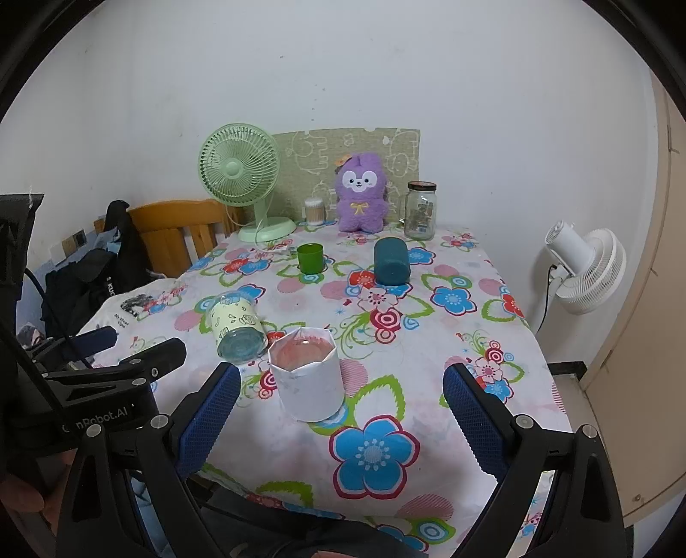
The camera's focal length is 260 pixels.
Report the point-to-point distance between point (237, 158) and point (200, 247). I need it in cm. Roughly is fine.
49
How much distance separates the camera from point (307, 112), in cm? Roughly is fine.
63
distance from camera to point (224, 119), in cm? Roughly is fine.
65
